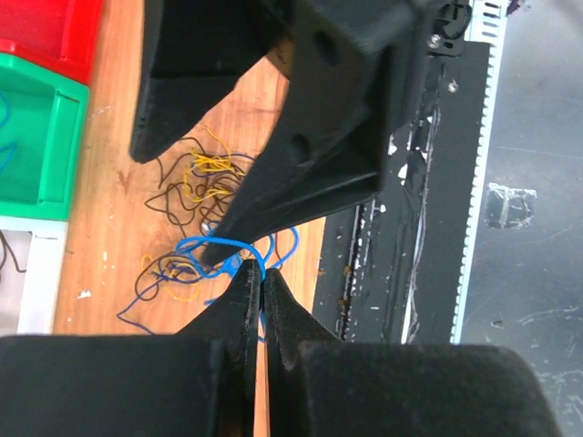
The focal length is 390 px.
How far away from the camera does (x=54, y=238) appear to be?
12.85 inches

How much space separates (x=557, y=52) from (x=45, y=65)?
0.521 m

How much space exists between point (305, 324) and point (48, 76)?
1.063 ft

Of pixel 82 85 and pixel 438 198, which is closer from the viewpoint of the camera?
pixel 82 85

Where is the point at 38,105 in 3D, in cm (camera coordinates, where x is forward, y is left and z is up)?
(35.1, 23.7, 10.6)

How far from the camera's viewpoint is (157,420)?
2.9 cm

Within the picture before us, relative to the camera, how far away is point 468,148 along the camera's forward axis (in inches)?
17.10

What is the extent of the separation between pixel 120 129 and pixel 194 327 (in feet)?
1.105

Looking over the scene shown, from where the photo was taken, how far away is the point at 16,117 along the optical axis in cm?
34.8

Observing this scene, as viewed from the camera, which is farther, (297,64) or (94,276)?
(94,276)

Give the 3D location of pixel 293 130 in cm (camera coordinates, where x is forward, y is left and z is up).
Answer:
(10.6, 0.0, 2.3)

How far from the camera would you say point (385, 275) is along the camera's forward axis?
1.384ft

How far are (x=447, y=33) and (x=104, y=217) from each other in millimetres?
397

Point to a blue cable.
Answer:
(231, 241)

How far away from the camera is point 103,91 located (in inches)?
14.37

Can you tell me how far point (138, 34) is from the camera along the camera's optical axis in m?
0.370

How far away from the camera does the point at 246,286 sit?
11.5 cm

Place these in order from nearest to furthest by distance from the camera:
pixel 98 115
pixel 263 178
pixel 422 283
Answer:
1. pixel 263 178
2. pixel 98 115
3. pixel 422 283
